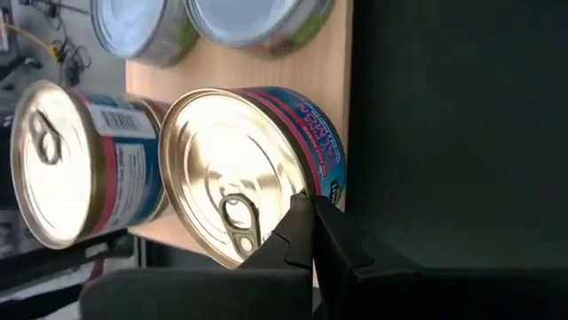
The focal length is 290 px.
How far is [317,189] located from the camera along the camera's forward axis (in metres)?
0.11

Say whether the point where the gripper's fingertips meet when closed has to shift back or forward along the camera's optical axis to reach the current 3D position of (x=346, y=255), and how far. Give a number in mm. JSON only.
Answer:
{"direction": "back", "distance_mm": 44}

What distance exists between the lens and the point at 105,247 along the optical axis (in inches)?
64.91

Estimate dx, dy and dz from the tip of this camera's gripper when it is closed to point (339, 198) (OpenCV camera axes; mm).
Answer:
(16, -2, 31)

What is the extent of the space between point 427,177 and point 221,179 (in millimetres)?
122

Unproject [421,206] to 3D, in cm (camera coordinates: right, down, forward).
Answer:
(8.2, 2.7, 17.5)

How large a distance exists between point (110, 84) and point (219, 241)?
1.97 meters

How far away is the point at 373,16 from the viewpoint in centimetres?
18.1

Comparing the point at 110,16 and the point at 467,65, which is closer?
the point at 467,65

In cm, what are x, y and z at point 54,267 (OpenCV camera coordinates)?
(-115.4, 52.0, 141.9)

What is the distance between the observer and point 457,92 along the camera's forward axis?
0.531 feet

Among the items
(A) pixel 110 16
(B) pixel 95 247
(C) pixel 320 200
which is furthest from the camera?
(B) pixel 95 247

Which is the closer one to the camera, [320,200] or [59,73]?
[320,200]

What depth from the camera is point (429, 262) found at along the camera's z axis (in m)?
0.17

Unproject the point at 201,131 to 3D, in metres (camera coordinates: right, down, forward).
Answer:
(-0.037, -0.014, 0.127)

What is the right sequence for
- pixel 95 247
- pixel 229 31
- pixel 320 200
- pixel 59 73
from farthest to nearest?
1. pixel 59 73
2. pixel 95 247
3. pixel 229 31
4. pixel 320 200

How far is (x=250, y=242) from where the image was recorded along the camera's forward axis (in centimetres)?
12.7

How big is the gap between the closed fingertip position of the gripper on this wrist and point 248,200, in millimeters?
29

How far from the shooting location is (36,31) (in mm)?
2076

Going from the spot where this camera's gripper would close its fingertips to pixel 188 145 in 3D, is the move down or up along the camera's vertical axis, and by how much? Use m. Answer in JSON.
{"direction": "up", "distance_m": 0.027}

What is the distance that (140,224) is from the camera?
0.17 metres

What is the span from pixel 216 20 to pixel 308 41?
50 millimetres

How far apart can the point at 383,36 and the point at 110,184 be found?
0.17 metres

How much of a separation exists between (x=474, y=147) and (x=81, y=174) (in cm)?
20.3

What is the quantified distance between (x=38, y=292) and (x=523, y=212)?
7.673ft

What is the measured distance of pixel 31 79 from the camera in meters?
2.19

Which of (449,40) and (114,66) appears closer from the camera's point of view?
(449,40)
